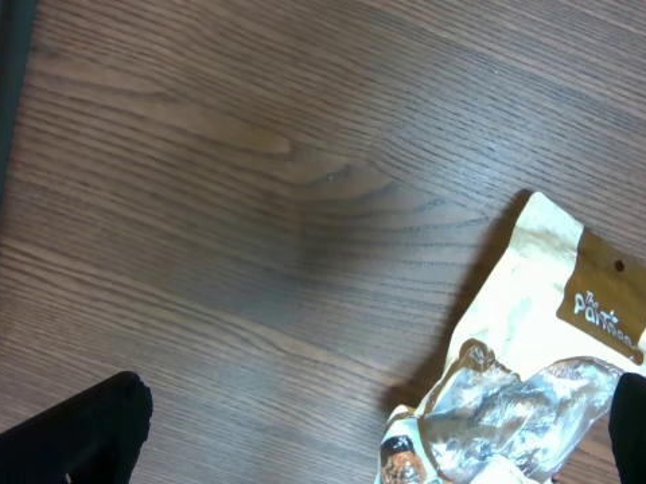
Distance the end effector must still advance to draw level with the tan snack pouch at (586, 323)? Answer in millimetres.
Around 147 mm to go.
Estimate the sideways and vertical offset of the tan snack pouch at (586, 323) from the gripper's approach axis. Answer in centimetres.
You'd move 13.1 cm to the right and 8.9 cm down.
